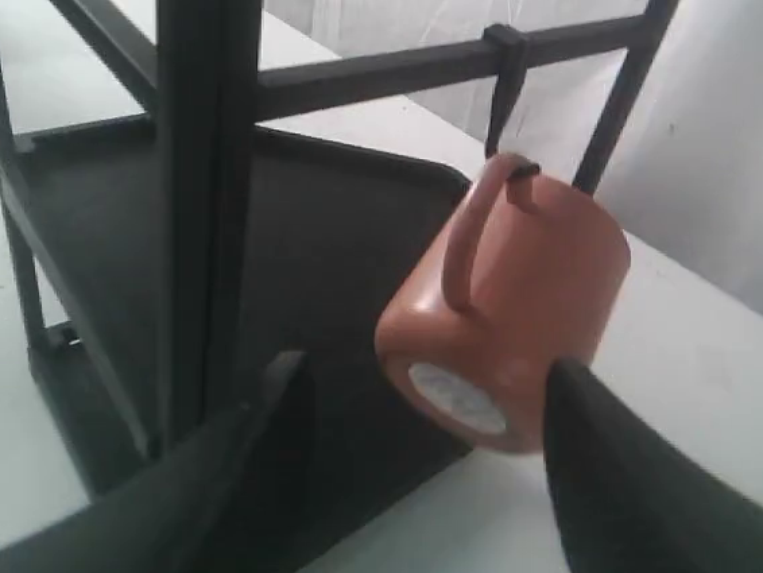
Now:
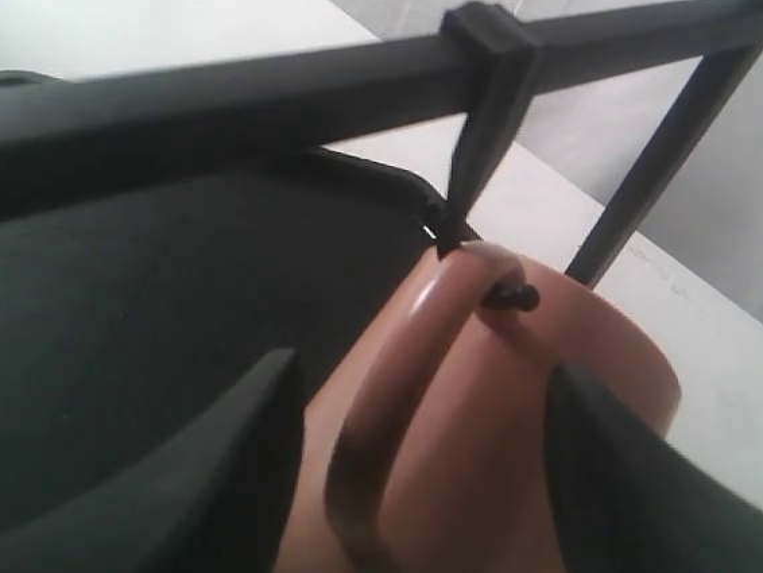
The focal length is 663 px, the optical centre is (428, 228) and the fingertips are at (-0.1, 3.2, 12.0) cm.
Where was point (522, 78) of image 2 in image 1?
[522, 56]
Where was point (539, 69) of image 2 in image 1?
[529, 52]
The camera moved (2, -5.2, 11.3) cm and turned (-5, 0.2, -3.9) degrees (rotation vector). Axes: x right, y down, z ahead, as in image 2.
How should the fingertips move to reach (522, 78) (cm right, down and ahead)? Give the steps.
In image 1: (522, 56)
Lens distortion: small
Corrected for the turn = (522, 56) rotated by (5, -0.2, 3.9) degrees = (536, 0)
Shift in y = 0 − 78 = -78 px
Pixels from centre = 0 − 228 = -228 px
Depth = (focal length × move down − pixels from centre × move ahead) ÷ shift = (663 × (-5.2) − (-228) × 11.3) ÷ (-78) = (-3447.6 − (-2576.4)) ÷ (-78) = -871.2 ÷ (-78) = 11.2 cm
Right of the camera = (x − centre x) × depth ÷ focal length = (522 − 428) × 11.2 ÷ 663 = 1.6 cm
Down from the camera = (y − centre y) × depth ÷ focal length = (78 − 228) × 11.2 ÷ 663 = -2.5 cm
From the fingertips = (right, down, depth) − fingertips = (1.6, -2.5, 11.2) − (-0.1, 3.2, 12.0) = (1.7, -5.7, -0.8) cm
If I closed now, would that point be between the fingertips? no
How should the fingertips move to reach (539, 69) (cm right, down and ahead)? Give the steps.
In image 1: (529, 52)
Lens distortion: small
Corrected for the turn = (529, 52) rotated by (5, -0.2, 3.9) degrees = (543, -4)
Shift in y = -4 − 69 = -73 px
Pixels from centre = -4 − 228 = -232 px
Depth = (focal length × move down − pixels from centre × move ahead) ÷ shift = (663 × (-5.2) − (-232) × 11.3) ÷ (-73) = (-3447.6 − (-2621.6)) ÷ (-73) = -826 ÷ (-73) = 11.3 cm
Right of the camera = (x − centre x) × depth ÷ focal length = (539 − 428) × 11.3 ÷ 663 = 1.9 cm
Down from the camera = (y − centre y) × depth ÷ focal length = (69 − 228) × 11.3 ÷ 663 = -2.7 cm
From the fingertips = (right, down, depth) − fingertips = (1.9, -2.7, 11.3) − (-0.1, 3.2, 12.0) = (2.0, -5.9, -0.7) cm
If I closed now, would that point be between the fingertips? no
